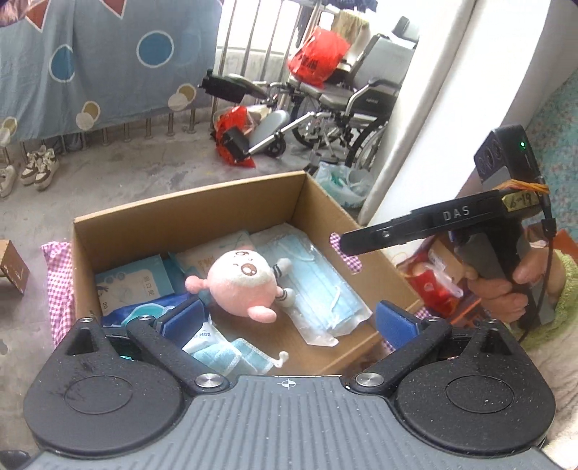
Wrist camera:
Point (212, 332) appears at a camera distance of 29.4 centimetres.
Between point (262, 153) and point (377, 234), the greater distance from the camera belongs to point (262, 153).
The distance separating point (212, 332) and point (199, 162) is roughly 128.8 centimetres.
Comparing how far point (283, 17) and point (448, 261) are from the camera, the nearer is point (448, 261).
Between point (283, 17) and point (448, 261), the distance is 168.2 centimetres.
The distance from the camera to point (508, 139) is 15.4 centimetres.
From where the picture was taken, point (199, 162) is about 139.4 centimetres away.
